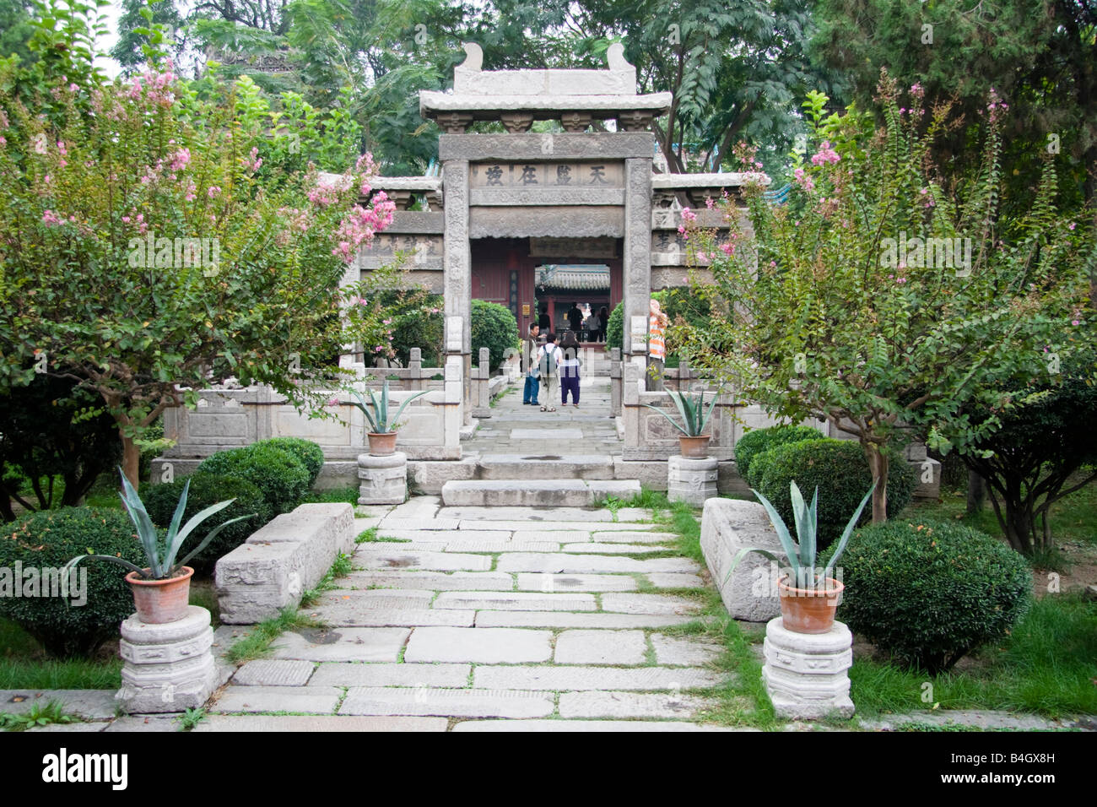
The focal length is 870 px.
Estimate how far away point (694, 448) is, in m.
9.13
